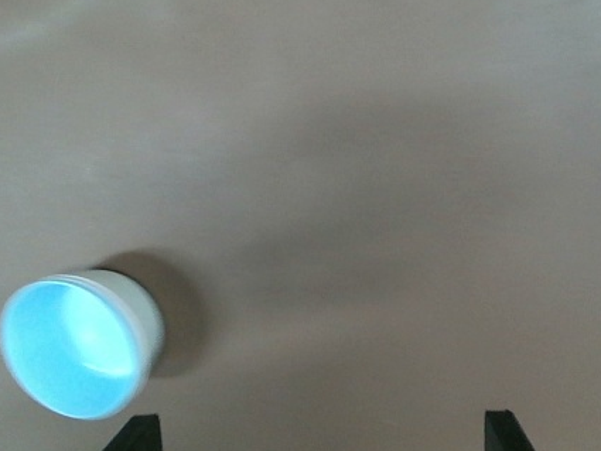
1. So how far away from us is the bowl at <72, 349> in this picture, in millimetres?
Close to 499 millimetres.
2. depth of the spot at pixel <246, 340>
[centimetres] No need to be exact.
Roughly 48 centimetres.
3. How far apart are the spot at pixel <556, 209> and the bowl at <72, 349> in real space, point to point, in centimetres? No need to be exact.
Around 42 centimetres.
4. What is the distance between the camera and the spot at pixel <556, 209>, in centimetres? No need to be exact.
That's 37 centimetres.
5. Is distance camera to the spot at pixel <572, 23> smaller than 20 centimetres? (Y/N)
N
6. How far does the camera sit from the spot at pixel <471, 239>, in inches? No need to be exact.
15 inches from the camera.
